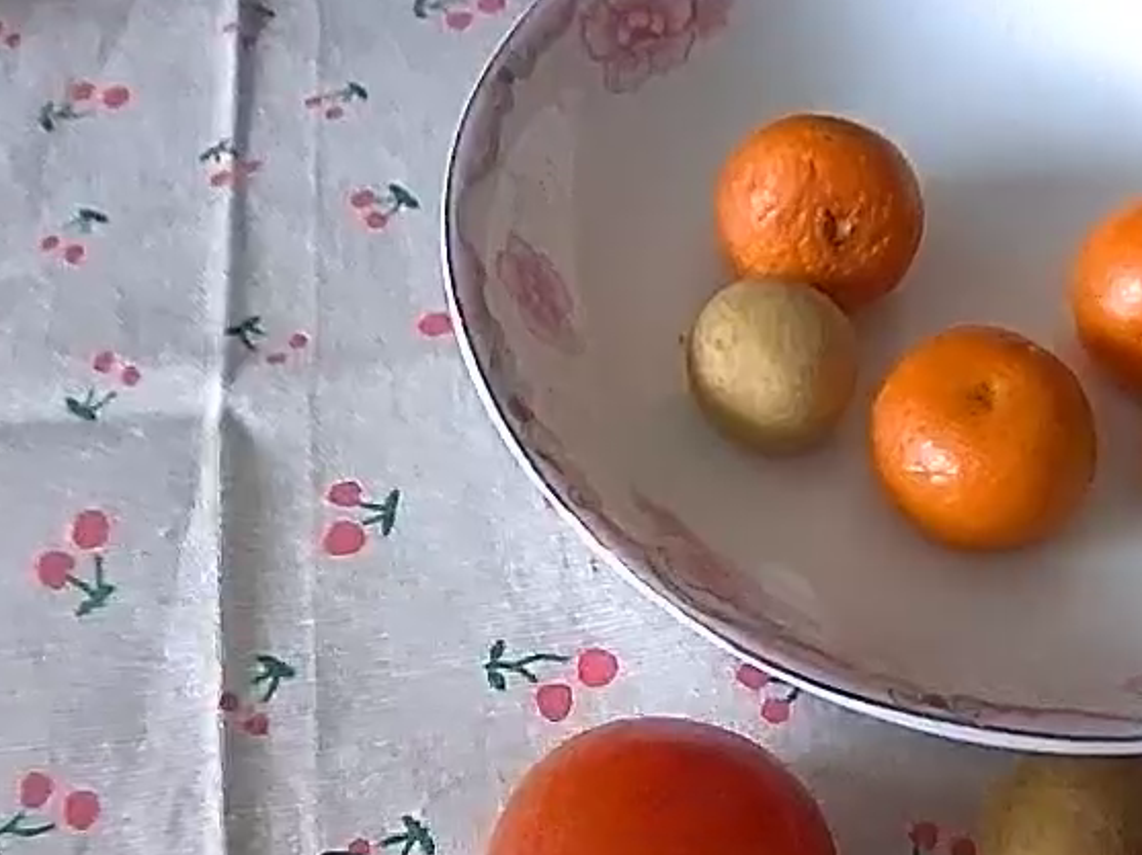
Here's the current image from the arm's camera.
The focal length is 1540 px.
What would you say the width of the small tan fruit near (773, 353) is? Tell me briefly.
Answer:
Close to 2.5 cm.
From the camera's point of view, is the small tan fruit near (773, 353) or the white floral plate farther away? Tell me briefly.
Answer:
The white floral plate, by depth.
